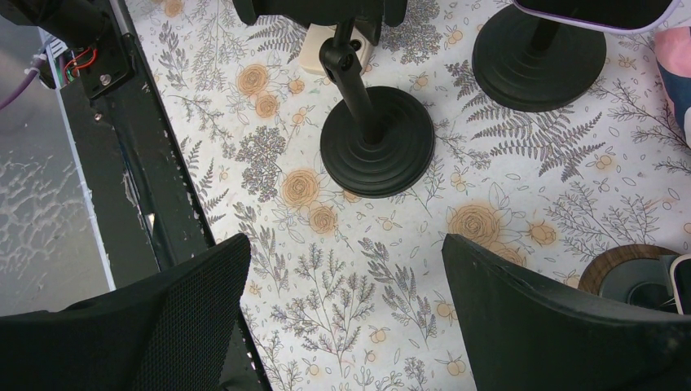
Horizontally, the round brown-edged disc is offset from the gripper to the right.
